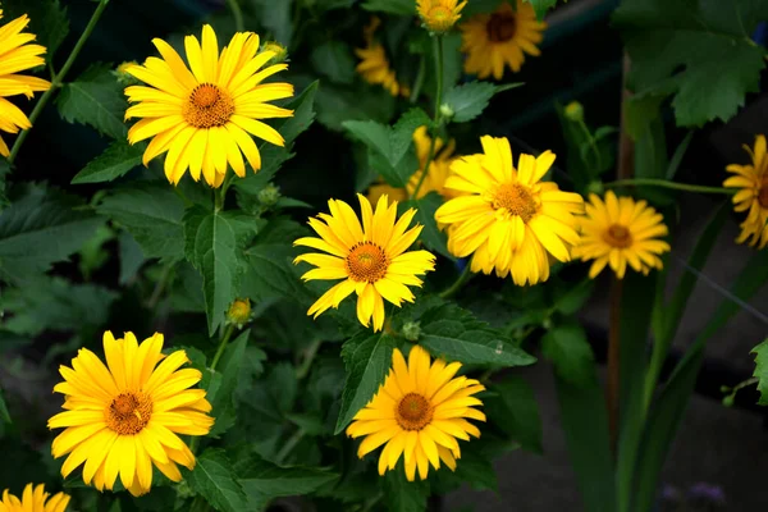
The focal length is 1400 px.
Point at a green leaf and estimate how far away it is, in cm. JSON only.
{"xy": [364, 371], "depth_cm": 54.0}
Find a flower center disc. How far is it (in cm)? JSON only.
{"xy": [208, 106], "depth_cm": 53.4}
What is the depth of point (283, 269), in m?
0.598
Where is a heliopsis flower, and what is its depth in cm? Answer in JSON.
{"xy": [206, 105], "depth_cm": 53.4}
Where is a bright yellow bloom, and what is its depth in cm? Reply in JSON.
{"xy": [128, 414], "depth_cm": 51.9}
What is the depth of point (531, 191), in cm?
57.1
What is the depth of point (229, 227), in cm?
56.0
